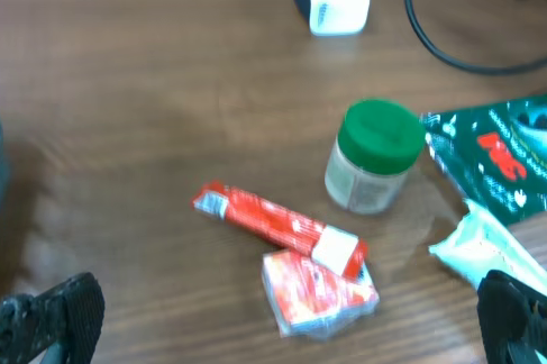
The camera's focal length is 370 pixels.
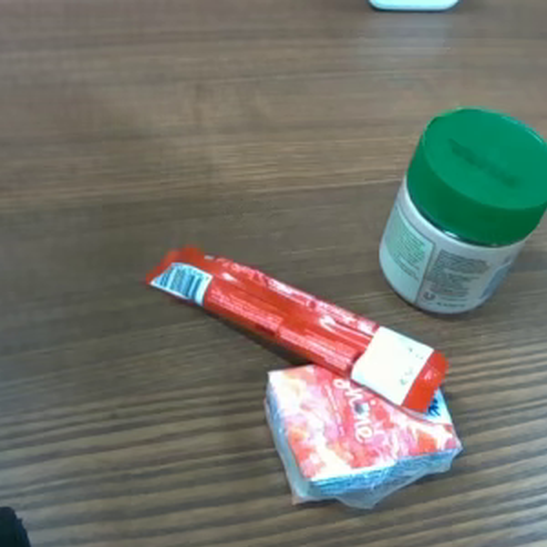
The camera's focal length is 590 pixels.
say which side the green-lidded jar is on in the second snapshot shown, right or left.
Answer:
right
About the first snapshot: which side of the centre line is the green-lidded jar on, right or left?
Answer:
right
